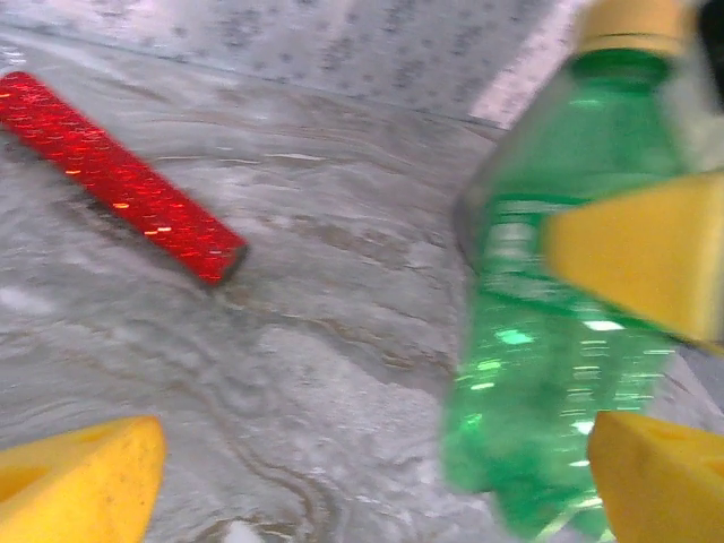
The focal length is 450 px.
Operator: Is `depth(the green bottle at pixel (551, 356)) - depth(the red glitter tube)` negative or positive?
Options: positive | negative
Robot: negative
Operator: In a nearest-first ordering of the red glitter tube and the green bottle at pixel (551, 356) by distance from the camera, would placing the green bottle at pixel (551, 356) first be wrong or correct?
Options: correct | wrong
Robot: correct
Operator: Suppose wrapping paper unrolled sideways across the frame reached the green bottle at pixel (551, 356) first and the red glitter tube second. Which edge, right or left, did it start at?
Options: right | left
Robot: right
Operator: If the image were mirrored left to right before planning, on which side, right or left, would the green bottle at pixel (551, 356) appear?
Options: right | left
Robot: left
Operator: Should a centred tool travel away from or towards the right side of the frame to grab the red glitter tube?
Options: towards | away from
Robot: away from
